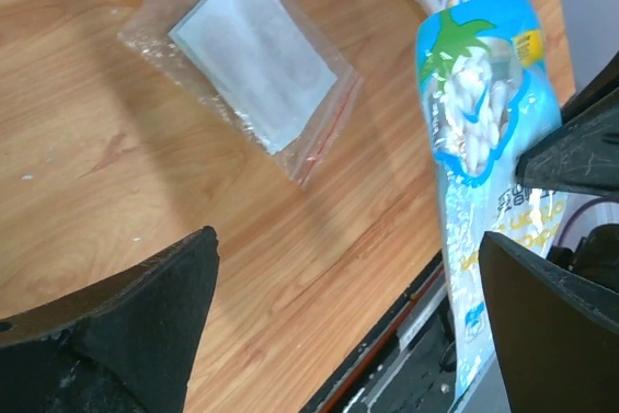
<question>Is the packet at pixel (490, 109) beyond where the jaws end up after a 0.08 m advance along their pointing direction?
(A) Yes
(B) No</question>
<answer>B</answer>
<question>Would a move to the left bring the gripper in line with the packet at pixel (490, 109)?
(A) No
(B) Yes</question>
<answer>A</answer>
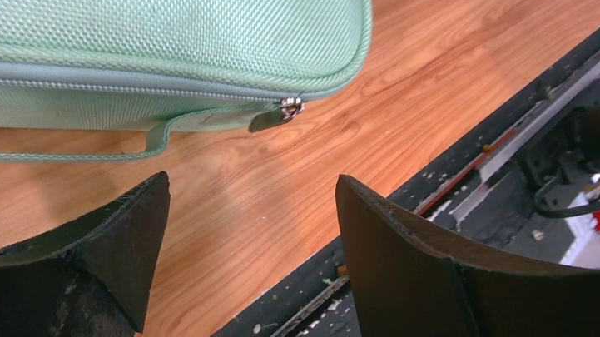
<question>Is the carry strap beyond where the jaws end up after a 0.07 m advance along their pointing direction?
(A) Yes
(B) No</question>
<answer>B</answer>
<question>Would a move to the left bring the gripper in line with the carry strap?
(A) No
(B) Yes</question>
<answer>B</answer>
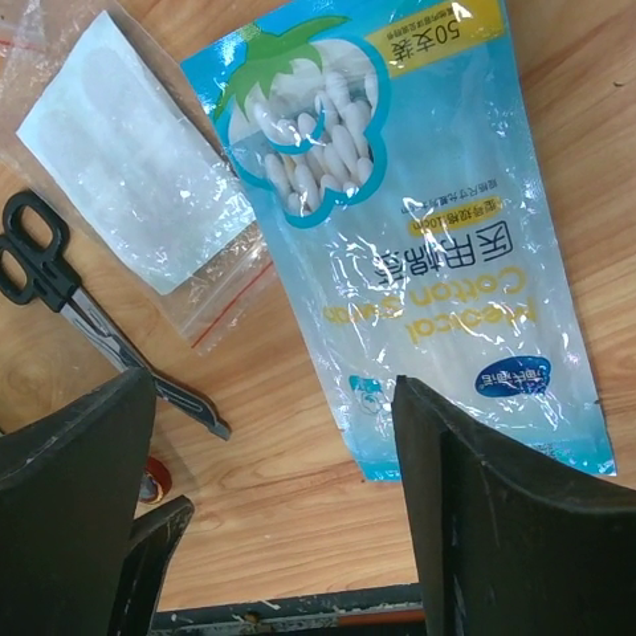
<question>Is the scissors beyond where the jaws end up after a 0.17 m advance along their pointing direction?
(A) No
(B) Yes</question>
<answer>A</answer>
<question>Would a move to the left bring the gripper in line with the scissors?
(A) Yes
(B) No</question>
<answer>A</answer>
